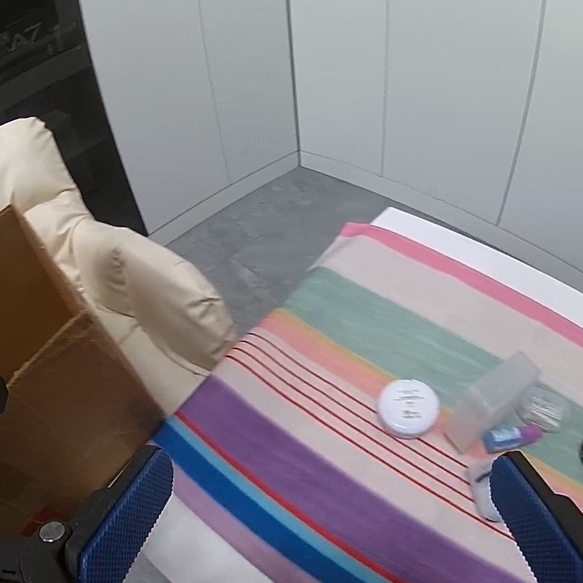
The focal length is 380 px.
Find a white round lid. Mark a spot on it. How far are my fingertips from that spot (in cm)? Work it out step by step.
Where the fingertips would meet: at (332, 446), depth ≈ 12.9 cm
White round lid: at (407, 405), depth ≈ 33.5 cm
Ahead = object depth − fingertip depth = 33.5 − 12.9 = 20.6 cm
Right of the fingertips ≈ 6.9 cm
Down from the fingertips ≈ 2.1 cm
Straight-line distance = √(ahead² + right² + down²) = √(20.6² + 6.9² + 2.1²) = 21.8 cm
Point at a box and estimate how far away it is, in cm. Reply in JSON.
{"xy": [74, 377], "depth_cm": 22.3}
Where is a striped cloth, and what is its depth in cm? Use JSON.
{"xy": [363, 523], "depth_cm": 28.8}
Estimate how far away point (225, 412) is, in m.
0.35
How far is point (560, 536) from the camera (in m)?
0.06
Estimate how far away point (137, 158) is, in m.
0.98
